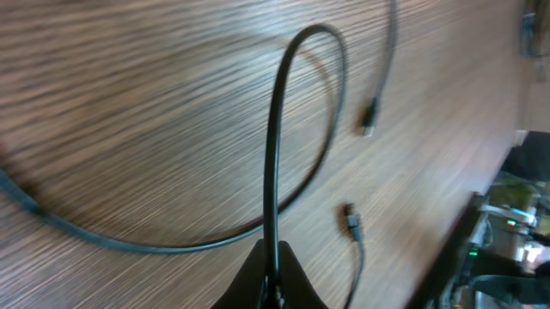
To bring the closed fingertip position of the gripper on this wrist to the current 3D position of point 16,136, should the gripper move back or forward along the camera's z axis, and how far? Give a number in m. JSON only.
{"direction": "back", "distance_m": 0.017}

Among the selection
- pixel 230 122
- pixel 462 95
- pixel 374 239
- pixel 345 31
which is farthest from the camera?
pixel 462 95

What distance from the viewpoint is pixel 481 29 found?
1.131 feet

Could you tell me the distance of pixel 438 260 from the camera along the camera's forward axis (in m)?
0.410

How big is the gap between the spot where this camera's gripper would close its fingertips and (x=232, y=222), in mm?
46

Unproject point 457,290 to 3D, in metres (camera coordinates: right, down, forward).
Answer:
(0.261, 0.194, 0.396)

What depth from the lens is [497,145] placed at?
56.1cm

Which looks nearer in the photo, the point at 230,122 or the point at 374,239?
the point at 230,122

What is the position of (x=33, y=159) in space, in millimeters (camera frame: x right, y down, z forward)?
(-72, 1, 82)

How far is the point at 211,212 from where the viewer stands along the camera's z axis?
0.128 metres

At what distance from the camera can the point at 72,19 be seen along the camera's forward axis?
0.082 meters

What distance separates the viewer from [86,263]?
0.097 m

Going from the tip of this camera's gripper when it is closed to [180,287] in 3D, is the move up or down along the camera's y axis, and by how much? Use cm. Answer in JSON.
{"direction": "down", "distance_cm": 2.6}

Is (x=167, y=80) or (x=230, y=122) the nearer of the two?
(x=167, y=80)

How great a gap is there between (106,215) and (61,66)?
5.0 cm

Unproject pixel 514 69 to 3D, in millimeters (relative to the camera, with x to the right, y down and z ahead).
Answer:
(455, -163, 526)

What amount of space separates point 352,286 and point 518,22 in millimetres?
540

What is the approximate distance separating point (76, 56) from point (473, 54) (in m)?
0.409

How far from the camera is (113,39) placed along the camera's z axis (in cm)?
9.0

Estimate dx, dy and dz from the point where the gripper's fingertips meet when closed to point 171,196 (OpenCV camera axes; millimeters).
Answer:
(-41, -17, 18)

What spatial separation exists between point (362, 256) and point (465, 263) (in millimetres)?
269

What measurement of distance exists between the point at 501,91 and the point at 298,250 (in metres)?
0.522

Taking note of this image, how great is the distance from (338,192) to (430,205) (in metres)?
0.214

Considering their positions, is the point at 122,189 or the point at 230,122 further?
the point at 230,122

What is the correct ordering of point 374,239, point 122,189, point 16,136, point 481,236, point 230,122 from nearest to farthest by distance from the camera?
point 16,136
point 122,189
point 230,122
point 374,239
point 481,236

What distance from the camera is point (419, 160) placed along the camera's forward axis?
288 millimetres

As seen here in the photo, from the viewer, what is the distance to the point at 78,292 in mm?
97
